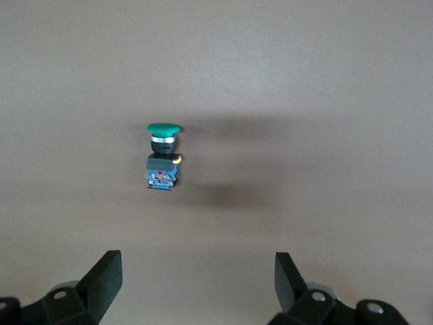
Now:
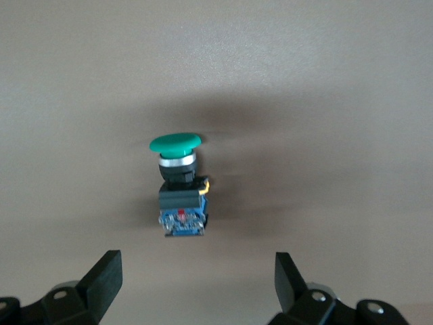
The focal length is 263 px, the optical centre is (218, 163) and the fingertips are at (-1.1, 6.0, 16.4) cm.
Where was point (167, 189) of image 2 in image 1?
[153, 157]
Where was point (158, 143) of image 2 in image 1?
[153, 127]
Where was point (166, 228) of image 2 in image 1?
[149, 182]
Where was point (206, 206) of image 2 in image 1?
[177, 172]
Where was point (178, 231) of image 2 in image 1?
[156, 185]
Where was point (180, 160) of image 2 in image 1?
[164, 139]
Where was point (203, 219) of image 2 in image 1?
[173, 180]
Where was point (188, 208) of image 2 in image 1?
[164, 171]
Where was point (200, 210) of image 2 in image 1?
[172, 173]
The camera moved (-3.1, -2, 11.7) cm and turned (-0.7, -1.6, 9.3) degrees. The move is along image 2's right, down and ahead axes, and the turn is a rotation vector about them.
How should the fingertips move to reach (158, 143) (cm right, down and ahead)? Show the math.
In image 1: (153, 127)
Lens distortion: small
Without the rotation = (153, 127) rotated by (0.7, 1.6, -9.3) degrees = (155, 134)
Shift in y = 134 - 143 = -9 px, too small to triangulate
Estimated depth ≈ 19.3 cm
Right of the camera = (x - centre x) · depth / focal length = (158 - 218) · 19.3 / 263 = -4.4 cm
Down from the camera = (y - centre y) · depth / focal length = (143 - 163) · 19.3 / 263 = -1.5 cm
From the fingertips = (right, down, depth) - fingertips = (-4.4, -1.5, 19.3) - (-1.1, 6.0, 16.4) = (-3.3, -7.5, 2.9) cm
Between the fingers? no
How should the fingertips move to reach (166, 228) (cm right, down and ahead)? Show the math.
In image 1: (149, 182)
Lens distortion: small
Without the rotation = (149, 182) rotated by (0.7, 1.6, -9.3) degrees = (161, 189)
Shift in y = 189 - 228 = -39 px
Pixels from centre = 189 - 163 = 26 px
Depth = (focal length · move down - pixels from centre · move ahead) / shift = (263 · (-2) - 26 · 11.7) / (-39) = (-526 - 304.2) / (-39) = -830.2 / (-39) = 21.3 cm
Right of the camera = (x - centre x) · depth / focal length = (166 - 218) · 21.3 / 263 = -4.2 cm
Down from the camera = (y - centre y) · depth / focal length = (228 - 163) · 21.3 / 263 = 5.3 cm
From the fingertips = (right, down, depth) - fingertips = (-4.2, 5.3, 21.3) - (-1.1, 6.0, 16.4) = (-3.1, -0.7, 4.9) cm
Between the fingers? no
